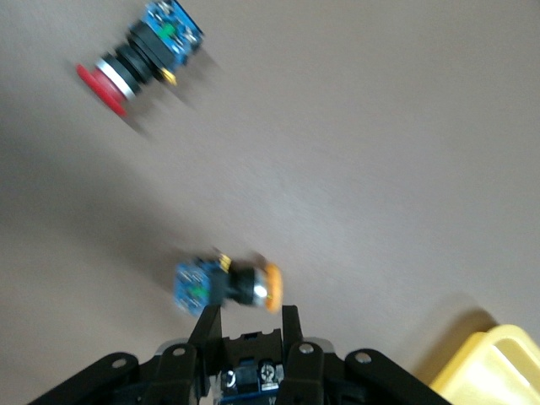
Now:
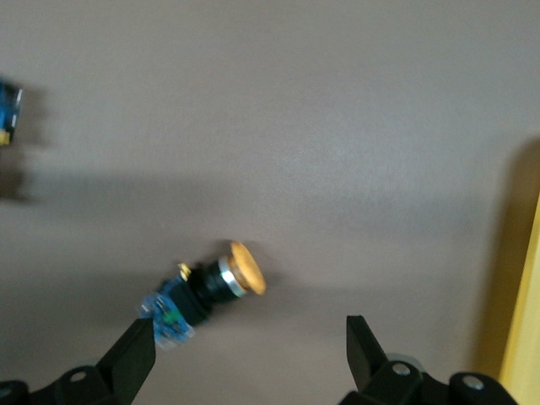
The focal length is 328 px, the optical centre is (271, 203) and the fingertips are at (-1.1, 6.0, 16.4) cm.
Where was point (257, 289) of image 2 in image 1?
[273, 310]
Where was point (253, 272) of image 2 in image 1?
[278, 296]
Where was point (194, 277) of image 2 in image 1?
[231, 272]
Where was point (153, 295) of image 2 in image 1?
[193, 268]
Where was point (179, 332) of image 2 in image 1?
[196, 307]
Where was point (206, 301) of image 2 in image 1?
[230, 296]
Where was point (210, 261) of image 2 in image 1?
[240, 264]
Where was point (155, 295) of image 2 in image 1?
[195, 269]
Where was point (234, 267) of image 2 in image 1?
[268, 285]
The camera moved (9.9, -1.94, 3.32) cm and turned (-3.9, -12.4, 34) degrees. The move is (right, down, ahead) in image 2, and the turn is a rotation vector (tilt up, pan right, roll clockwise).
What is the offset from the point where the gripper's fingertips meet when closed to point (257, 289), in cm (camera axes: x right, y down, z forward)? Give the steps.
In image 1: (273, 310)
Lens distortion: small
With the camera's turn undone = (273, 310) rotated by (3.9, 12.4, -34) degrees = (396, 250)
Shift in x = 396 − 257 = 139 px
Pixels from centre = 396 − 271 = 125 px
Depth = (focal length × move right − pixels from centre × move ahead) / shift = (328 × 9.9 − 125 × 3.32) / 139 = (3247.2 − 415) / 139 = 2832.2 / 139 = 20.4 cm
Right of the camera = (x − centre x) × depth / focal length = (257 − 271) × 20.4 / 328 = -0.9 cm
Down from the camera = (y − centre y) × depth / focal length = (289 − 203) × 20.4 / 328 = 5.3 cm
Offset = (right, down, depth) − fingertips = (-0.9, 5.3, 20.4) − (-1.1, 6.0, 16.4) = (0.2, -0.7, 4.0) cm
Between the fingers? no
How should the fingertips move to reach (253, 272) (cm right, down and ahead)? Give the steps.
In image 1: (278, 296)
Lens distortion: small
With the camera's turn undone = (278, 296) rotated by (3.9, 12.4, -34) degrees = (392, 236)
Shift in x = 392 − 253 = 139 px
Pixels from centre = 392 − 271 = 121 px
Depth = (focal length × move right − pixels from centre × move ahead) / shift = (328 × 9.9 − 121 × 3.32) / 139 = (3247.2 − 401.72) / 139 = 2845.48 / 139 = 20.5 cm
Right of the camera = (x − centre x) × depth / focal length = (253 − 271) × 20.5 / 328 = -1.1 cm
Down from the camera = (y − centre y) × depth / focal length = (272 − 203) × 20.5 / 328 = 4.3 cm
Offset = (right, down, depth) − fingertips = (-1.1, 4.3, 20.5) − (-1.1, 6.0, 16.4) = (0.0, -1.7, 4.1) cm
Between the fingers? no
